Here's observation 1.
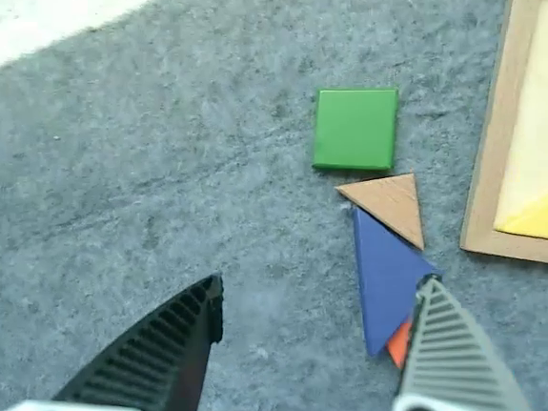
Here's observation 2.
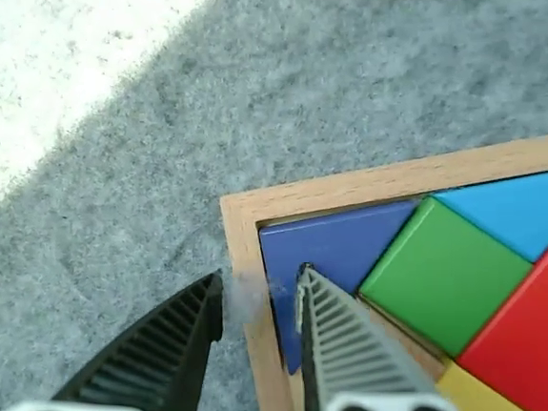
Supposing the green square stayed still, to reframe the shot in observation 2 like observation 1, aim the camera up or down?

Down.

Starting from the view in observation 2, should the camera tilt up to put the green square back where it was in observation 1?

No.

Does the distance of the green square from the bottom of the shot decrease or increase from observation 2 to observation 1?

Increase.

